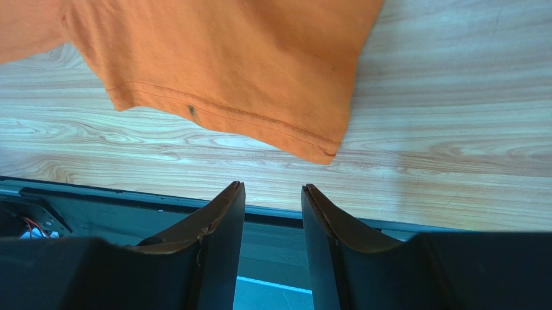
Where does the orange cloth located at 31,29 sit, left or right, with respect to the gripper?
left
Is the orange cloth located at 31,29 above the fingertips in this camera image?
yes
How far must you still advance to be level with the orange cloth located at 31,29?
11 centimeters
